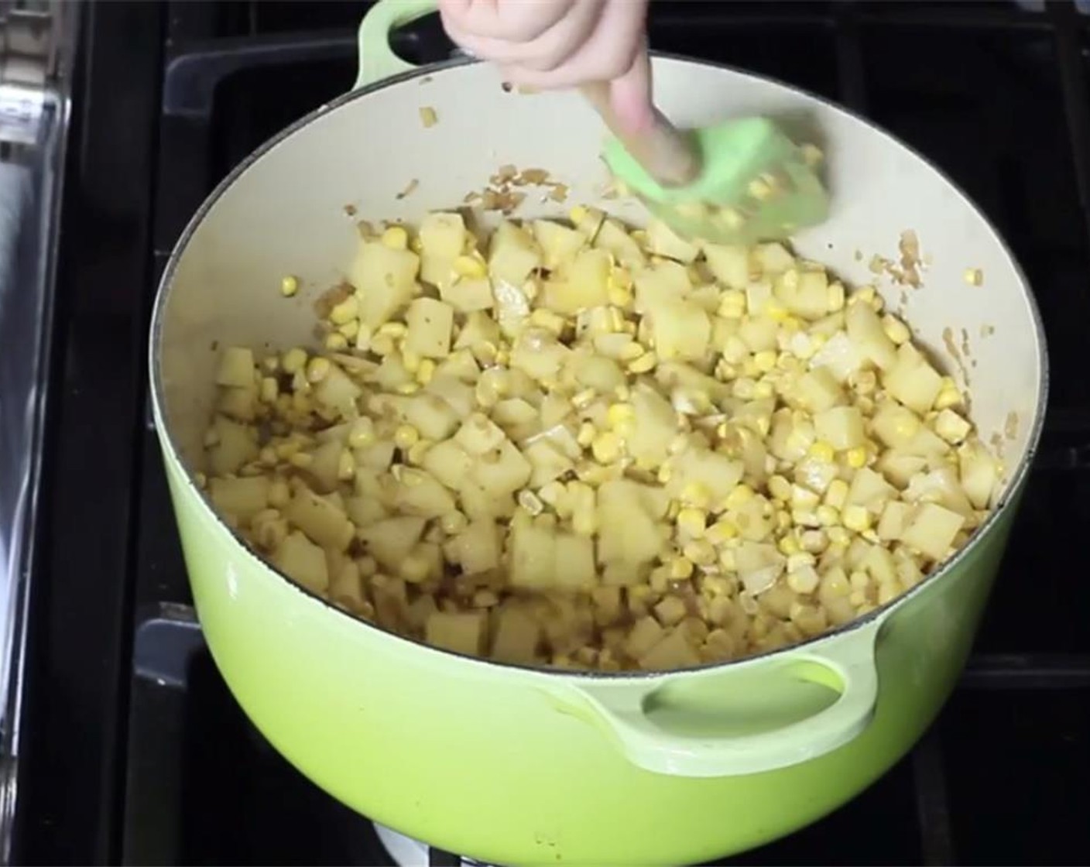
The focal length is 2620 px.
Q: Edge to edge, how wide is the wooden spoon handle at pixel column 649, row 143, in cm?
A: about 1.6 cm
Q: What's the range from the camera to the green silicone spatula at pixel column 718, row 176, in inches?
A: about 34.4 in
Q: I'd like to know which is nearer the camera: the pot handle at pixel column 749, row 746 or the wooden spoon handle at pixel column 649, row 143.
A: the pot handle
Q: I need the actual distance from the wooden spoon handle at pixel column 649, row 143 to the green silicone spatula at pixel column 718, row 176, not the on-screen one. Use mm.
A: about 61 mm
